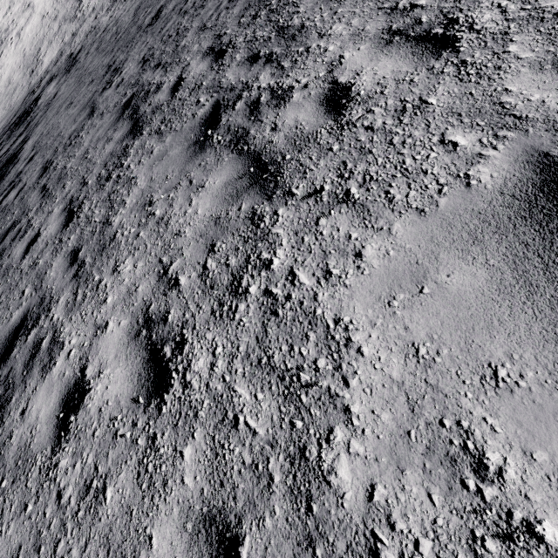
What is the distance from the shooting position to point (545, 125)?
1.93 meters

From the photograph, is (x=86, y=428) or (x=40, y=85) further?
(x=40, y=85)

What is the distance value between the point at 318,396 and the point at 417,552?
2.64 feet

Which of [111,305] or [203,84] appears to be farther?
[203,84]

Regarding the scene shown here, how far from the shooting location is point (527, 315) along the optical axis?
1.51 metres

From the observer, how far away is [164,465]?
1987mm

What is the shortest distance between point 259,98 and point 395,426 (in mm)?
4037

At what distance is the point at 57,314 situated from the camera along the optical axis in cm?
352

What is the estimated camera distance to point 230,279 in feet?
8.30

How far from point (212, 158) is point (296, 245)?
2039 millimetres

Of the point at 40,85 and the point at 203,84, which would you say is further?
the point at 40,85

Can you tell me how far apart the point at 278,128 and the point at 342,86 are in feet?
2.68

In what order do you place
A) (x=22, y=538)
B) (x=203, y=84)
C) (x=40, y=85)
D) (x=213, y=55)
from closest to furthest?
(x=22, y=538) < (x=203, y=84) < (x=213, y=55) < (x=40, y=85)

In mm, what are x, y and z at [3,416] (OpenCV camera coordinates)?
(-2987, 1491, 3029)

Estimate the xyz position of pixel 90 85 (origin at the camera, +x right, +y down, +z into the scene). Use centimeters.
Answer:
(-717, -737, 1060)

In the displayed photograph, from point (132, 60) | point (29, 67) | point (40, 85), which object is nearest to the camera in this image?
point (132, 60)

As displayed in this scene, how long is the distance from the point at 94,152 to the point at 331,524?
7.55m

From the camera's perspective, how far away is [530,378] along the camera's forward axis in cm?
139

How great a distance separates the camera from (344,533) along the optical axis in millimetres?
1415

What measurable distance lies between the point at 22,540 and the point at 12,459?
0.77 meters

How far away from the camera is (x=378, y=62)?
9.91 feet

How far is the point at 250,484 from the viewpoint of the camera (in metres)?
1.70

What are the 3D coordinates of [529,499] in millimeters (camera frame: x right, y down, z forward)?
(1100, 966, 1225)
